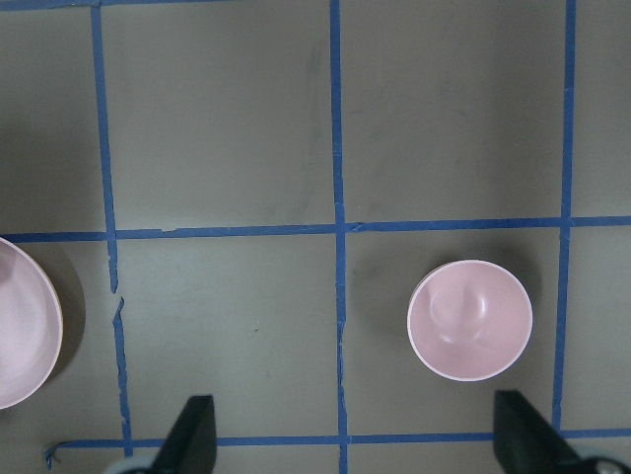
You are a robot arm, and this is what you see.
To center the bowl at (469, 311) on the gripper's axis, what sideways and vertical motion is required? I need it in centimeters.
right by 14.7 cm, down by 5.3 cm
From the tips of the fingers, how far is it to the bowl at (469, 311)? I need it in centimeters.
35.9 cm
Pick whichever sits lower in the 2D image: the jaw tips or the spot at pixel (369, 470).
the spot at pixel (369, 470)
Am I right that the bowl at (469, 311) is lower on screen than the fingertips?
no
